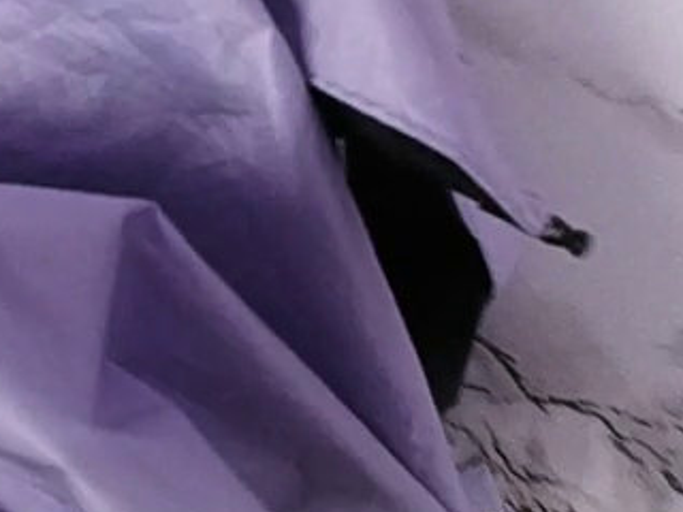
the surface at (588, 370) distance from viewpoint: 5.9 in
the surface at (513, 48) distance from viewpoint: 6.3 in
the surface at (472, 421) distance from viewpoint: 6.0 in
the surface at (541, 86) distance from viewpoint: 6.2 in
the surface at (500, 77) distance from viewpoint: 6.3 in
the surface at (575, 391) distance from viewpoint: 5.9 in
